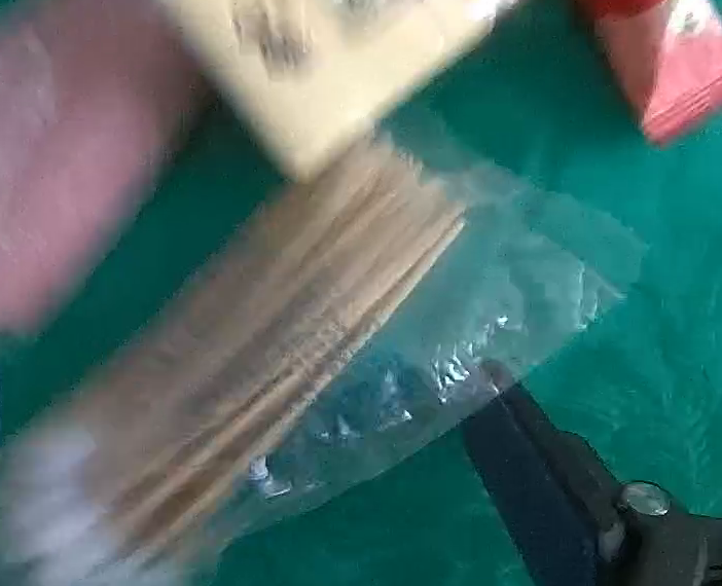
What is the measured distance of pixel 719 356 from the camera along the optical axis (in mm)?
132

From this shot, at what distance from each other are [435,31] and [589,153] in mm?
49

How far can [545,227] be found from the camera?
0.477 ft

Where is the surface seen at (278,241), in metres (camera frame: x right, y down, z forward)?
(-0.018, -0.011, 0.140)

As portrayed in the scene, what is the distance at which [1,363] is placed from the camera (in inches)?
6.19

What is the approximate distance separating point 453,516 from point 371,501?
0.060ft

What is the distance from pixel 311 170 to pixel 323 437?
59mm

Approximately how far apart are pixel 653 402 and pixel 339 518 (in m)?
0.074

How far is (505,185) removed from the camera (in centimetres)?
14.9

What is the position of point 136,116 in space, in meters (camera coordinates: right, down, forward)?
(-0.059, -0.046, 0.155)

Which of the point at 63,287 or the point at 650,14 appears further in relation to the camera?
the point at 63,287

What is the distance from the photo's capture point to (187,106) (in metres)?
0.161

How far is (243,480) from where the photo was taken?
0.130 m

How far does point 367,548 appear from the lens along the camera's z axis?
0.134 m

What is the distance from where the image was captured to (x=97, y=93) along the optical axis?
5.98 inches

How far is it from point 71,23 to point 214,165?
6.2 centimetres

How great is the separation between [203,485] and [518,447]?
0.068 m

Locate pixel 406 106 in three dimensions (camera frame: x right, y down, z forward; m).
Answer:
(0.013, -0.047, 0.158)

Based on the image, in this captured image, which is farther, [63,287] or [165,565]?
[63,287]

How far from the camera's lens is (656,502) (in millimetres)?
79
